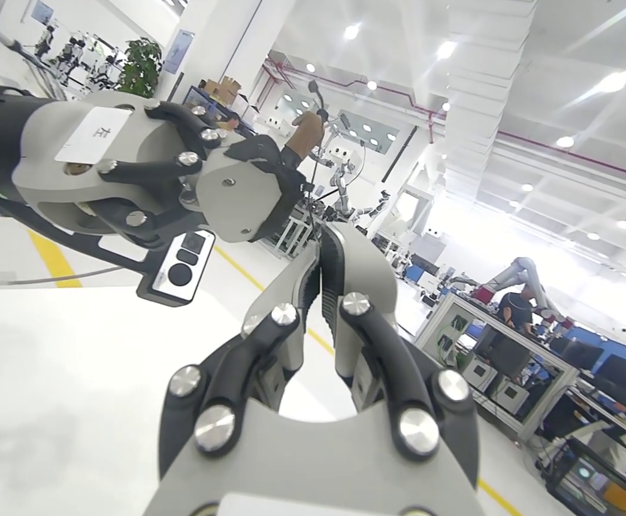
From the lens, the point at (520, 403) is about 2709 millimetres away.
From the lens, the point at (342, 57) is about 5651 millimetres away.
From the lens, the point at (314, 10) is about 4951 millimetres away.
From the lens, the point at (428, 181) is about 6367 millimetres away.
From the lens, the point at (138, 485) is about 273 millimetres away.
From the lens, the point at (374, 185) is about 6045 millimetres away.
